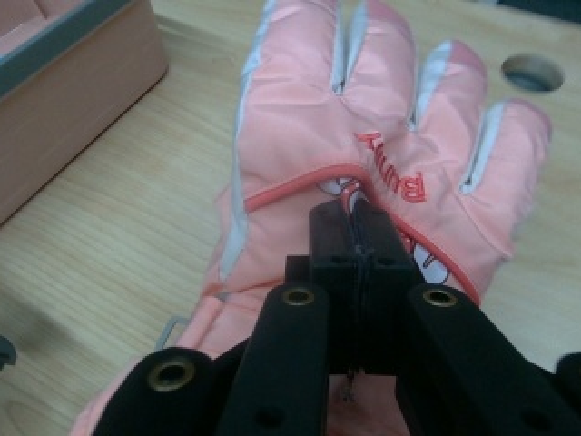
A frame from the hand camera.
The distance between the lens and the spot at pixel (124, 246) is 258 millimetres.
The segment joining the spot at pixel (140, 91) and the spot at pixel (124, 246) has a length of 138 millimetres.
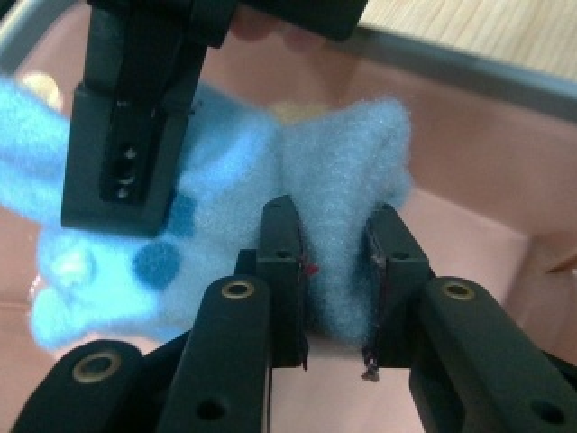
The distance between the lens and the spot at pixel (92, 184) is 78 millimetres.
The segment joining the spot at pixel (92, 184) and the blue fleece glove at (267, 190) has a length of 43 millimetres.
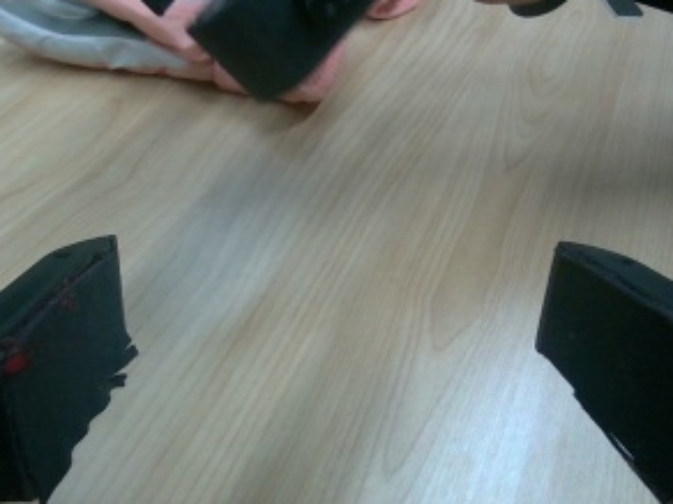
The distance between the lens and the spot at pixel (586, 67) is 367 millimetres.
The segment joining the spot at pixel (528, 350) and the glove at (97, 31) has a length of 288 millimetres.
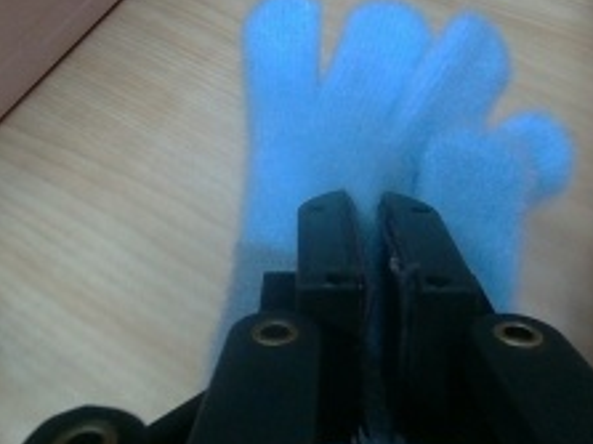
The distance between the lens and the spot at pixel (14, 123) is 250 millimetres.
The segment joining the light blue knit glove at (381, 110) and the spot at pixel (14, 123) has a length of 188 millimetres.
